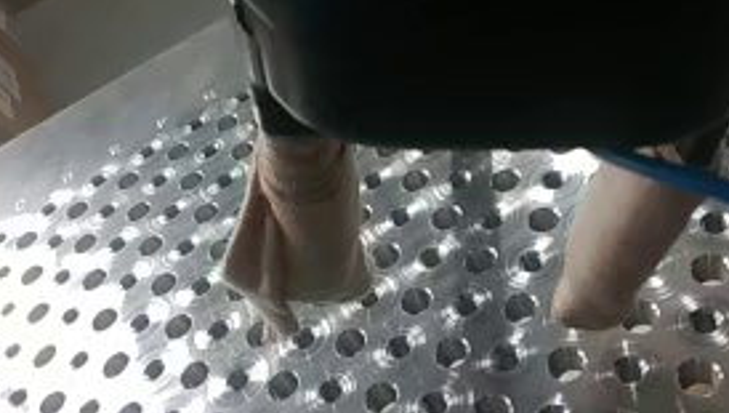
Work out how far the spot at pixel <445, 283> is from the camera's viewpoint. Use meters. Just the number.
0.208

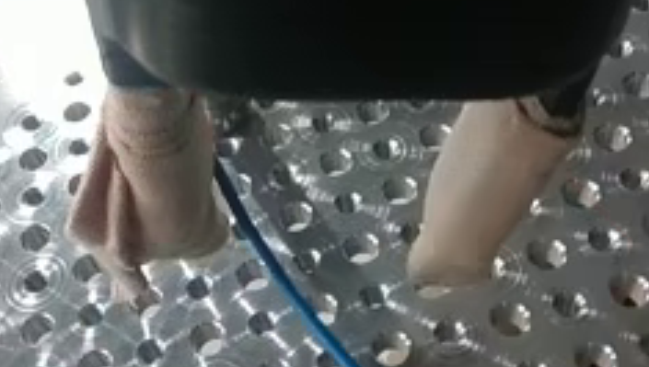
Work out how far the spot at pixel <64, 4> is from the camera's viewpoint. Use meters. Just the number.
0.280

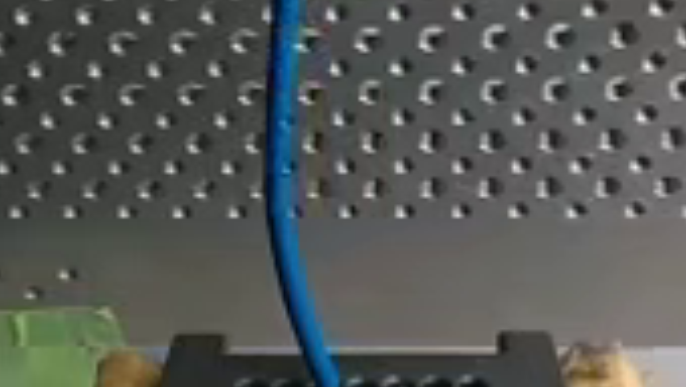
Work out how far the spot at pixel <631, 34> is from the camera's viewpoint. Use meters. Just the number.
0.382

